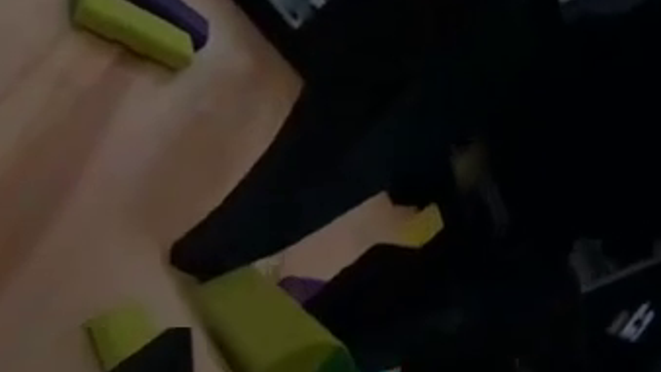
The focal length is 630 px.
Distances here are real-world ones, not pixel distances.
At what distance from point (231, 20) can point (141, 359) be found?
427 millimetres

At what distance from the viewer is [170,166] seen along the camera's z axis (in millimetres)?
331

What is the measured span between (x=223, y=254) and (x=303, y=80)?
1.387 ft

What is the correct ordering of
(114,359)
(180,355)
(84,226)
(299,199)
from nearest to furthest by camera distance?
1. (180,355)
2. (299,199)
3. (114,359)
4. (84,226)

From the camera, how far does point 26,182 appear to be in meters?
0.25

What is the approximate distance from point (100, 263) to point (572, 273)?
0.18 m

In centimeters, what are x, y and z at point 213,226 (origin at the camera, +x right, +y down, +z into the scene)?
(-2.3, 0.8, 12.3)

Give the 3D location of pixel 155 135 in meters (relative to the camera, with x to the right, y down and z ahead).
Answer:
(-0.095, -0.027, 0.334)

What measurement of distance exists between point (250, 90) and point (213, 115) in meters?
0.06

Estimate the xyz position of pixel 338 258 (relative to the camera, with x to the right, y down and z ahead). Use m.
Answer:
(0.004, 0.049, 0.427)

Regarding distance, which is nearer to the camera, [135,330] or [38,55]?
[135,330]

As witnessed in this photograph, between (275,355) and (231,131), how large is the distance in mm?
311

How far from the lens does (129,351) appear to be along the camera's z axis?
0.23m

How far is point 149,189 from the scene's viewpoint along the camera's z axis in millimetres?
308

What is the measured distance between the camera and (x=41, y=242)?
0.24 m

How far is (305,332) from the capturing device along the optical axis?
106 mm

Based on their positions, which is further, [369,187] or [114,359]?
[114,359]

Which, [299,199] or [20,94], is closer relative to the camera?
[299,199]

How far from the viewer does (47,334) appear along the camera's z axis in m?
0.22

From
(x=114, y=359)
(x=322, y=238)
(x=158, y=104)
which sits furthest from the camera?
(x=322, y=238)

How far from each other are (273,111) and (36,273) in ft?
0.85

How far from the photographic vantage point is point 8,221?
0.754 ft

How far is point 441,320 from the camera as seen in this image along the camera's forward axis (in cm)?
14.8
